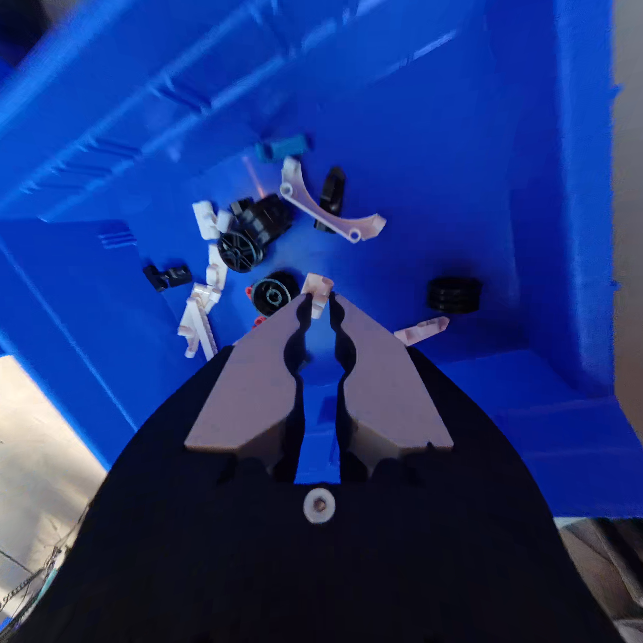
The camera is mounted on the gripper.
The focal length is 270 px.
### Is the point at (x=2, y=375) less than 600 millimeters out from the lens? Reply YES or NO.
NO.

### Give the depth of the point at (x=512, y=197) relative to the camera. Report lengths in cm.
Approximately 14.8 centimeters.

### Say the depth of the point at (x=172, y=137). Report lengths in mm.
Approximately 134 millimeters.

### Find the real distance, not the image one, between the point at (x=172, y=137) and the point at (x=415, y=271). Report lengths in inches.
Approximately 6.1 inches.

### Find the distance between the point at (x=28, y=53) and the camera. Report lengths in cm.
Approximately 18.0 centimeters.

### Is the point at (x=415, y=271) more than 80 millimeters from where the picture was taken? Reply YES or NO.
YES.

